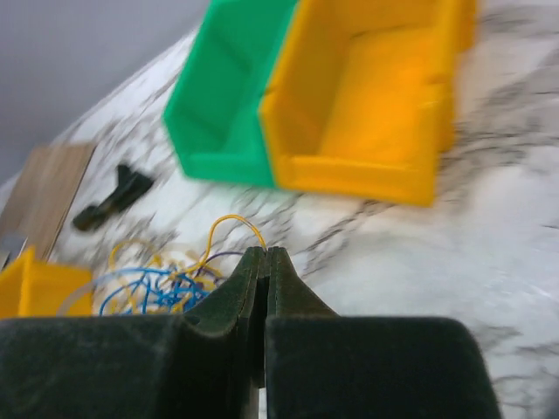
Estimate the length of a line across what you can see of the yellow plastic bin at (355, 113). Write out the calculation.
Real size: about 12.7 cm
Edges: (269, 80), (452, 103)
Size in pixels = sqrt((452 - 269)^2 + (103 - 80)^2) = 184 px
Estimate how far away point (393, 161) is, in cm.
26.7
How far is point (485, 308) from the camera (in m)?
0.204
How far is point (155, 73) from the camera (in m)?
0.536
